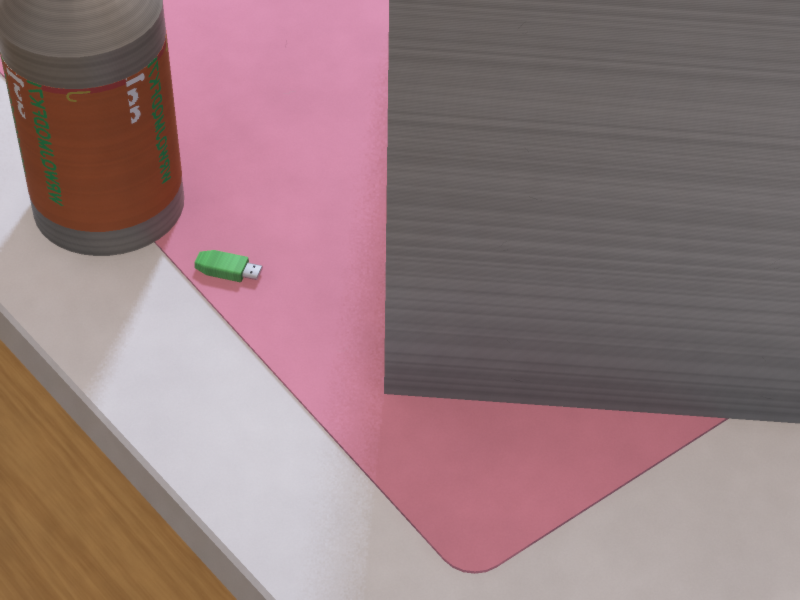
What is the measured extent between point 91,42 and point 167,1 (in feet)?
0.71

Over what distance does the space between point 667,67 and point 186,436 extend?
0.25m

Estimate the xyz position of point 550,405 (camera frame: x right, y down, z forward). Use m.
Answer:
(0.062, 0.043, 0.669)

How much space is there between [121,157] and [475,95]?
0.640ft

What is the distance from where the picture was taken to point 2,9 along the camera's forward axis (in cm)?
65.5

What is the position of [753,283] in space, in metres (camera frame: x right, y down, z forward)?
(0.132, -0.006, 0.608)

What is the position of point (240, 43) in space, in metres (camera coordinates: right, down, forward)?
(-0.081, -0.131, 0.830)

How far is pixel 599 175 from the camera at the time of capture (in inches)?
22.66

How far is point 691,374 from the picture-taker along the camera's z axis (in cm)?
64.8

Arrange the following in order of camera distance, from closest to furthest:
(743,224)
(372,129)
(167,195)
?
1. (743,224)
2. (167,195)
3. (372,129)

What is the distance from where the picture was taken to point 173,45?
0.83m

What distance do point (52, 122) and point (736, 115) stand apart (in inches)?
11.13

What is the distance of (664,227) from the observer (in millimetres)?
591

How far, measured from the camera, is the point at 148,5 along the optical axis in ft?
2.16

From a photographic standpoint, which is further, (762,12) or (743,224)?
(743,224)

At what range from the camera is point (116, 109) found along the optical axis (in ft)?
2.19

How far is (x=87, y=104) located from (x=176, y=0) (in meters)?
0.21

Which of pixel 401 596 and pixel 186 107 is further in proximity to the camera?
pixel 186 107

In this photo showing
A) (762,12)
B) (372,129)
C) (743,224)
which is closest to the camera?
(762,12)

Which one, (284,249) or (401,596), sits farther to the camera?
(284,249)

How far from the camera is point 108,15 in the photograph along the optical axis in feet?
2.12

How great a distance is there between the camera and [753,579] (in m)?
0.61
